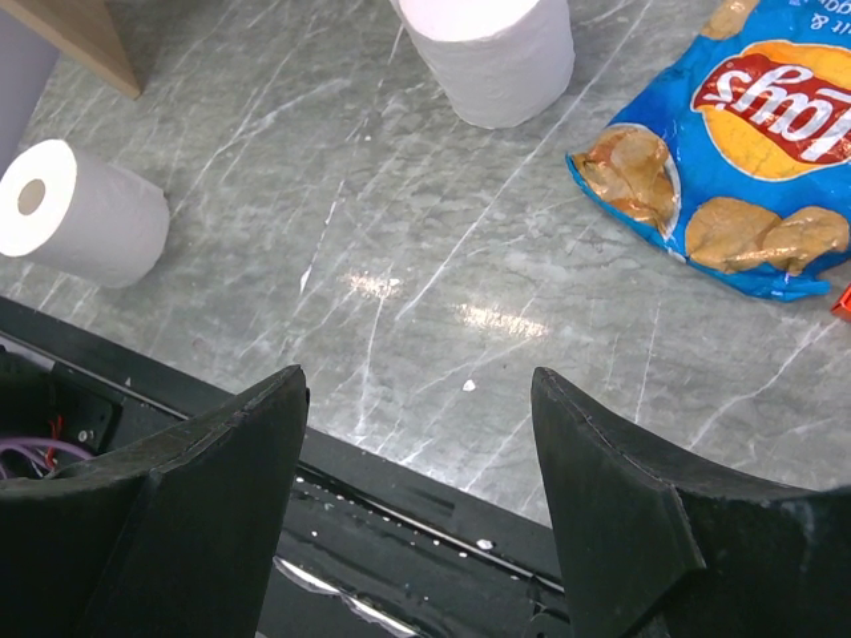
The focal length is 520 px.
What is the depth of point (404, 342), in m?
0.412
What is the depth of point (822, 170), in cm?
31.5
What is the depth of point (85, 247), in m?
0.467
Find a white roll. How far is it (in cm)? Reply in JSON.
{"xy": [84, 218], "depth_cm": 45.3}
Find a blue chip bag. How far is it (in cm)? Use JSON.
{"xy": [722, 165], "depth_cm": 33.6}
